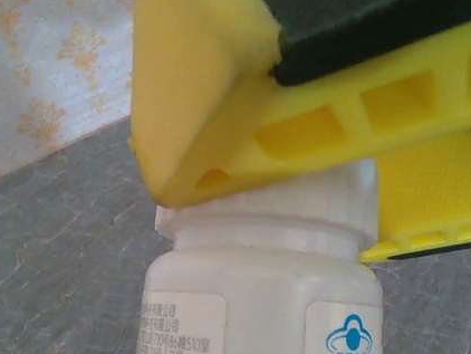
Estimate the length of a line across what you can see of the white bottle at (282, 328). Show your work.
Actual span ~ 4.0 cm
Endpoints: (141, 328), (381, 328)
Span in pixels = 381 - 141 = 240 px
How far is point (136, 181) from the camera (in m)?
0.476
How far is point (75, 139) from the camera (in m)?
0.537
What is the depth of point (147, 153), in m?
0.066
